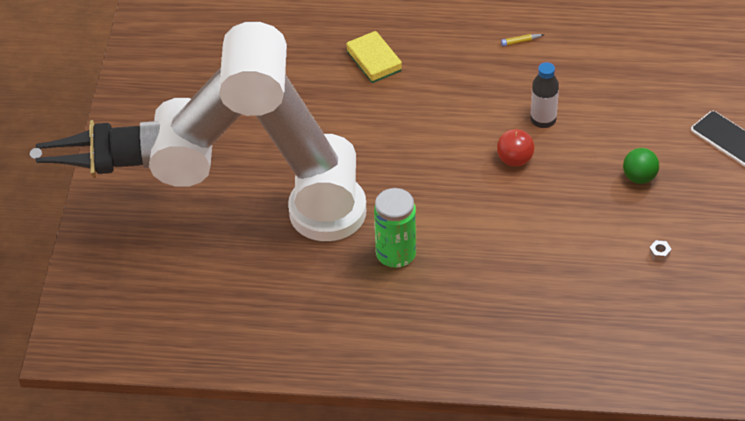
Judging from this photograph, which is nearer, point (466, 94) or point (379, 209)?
point (379, 209)

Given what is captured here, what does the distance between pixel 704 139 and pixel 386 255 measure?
0.670m

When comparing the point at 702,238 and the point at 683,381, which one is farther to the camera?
the point at 702,238

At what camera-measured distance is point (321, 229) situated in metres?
3.272

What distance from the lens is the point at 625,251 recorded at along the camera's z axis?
3263mm

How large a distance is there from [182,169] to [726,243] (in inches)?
38.67

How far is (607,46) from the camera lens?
3606mm

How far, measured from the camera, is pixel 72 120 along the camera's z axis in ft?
14.882

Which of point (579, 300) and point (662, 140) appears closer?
point (579, 300)

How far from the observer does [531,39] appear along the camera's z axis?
3.613 m

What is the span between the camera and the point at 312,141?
10.345ft

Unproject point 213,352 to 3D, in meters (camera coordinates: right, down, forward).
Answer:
(-0.274, 0.245, 3.141)

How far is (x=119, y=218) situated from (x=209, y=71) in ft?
1.331

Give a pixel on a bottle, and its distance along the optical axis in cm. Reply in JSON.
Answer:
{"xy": [545, 96], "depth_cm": 340.1}

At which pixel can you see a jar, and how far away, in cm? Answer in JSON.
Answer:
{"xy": [394, 227], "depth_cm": 316.2}

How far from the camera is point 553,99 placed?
134.38 inches

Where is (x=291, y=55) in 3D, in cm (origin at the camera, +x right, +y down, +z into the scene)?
(-16.2, -30.8, 361.3)

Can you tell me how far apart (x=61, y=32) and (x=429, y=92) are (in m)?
1.537

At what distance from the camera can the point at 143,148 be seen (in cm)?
318.9
